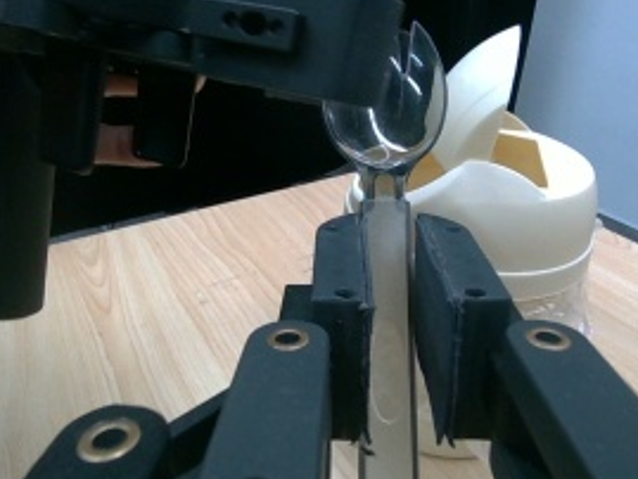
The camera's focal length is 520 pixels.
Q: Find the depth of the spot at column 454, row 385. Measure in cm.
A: 7.9 cm
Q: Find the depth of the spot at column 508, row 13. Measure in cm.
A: 143.1 cm
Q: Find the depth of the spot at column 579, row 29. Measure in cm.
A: 143.1 cm
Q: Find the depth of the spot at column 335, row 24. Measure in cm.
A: 10.8 cm
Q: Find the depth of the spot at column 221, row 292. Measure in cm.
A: 44.4 cm
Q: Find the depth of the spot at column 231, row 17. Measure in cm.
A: 11.4 cm
